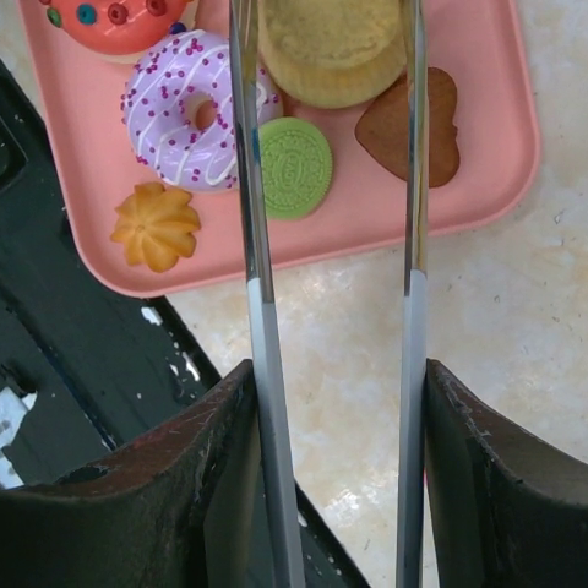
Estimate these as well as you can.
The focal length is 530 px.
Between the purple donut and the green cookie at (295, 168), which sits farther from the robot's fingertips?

the purple donut

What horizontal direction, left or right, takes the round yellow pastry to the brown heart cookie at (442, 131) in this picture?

right

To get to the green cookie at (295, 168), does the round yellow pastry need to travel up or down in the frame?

down

